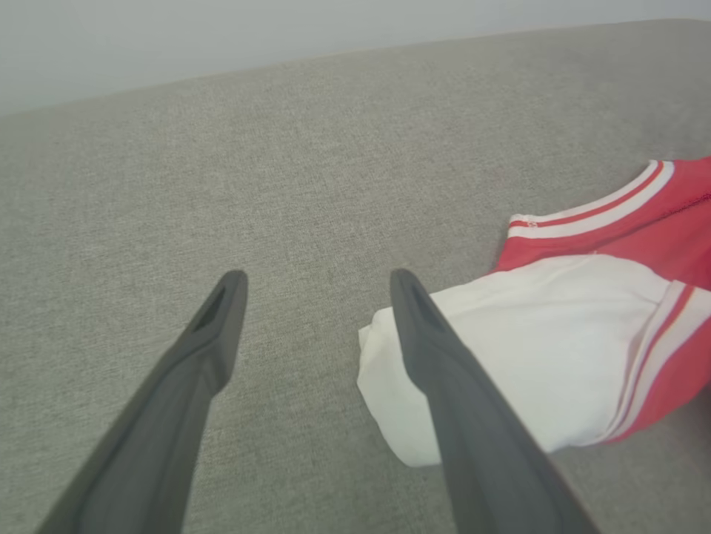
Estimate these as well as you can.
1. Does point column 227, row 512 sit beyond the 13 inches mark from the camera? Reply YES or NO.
NO.
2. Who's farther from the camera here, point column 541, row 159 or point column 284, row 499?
Point column 541, row 159.
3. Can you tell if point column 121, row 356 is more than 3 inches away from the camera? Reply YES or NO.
YES.
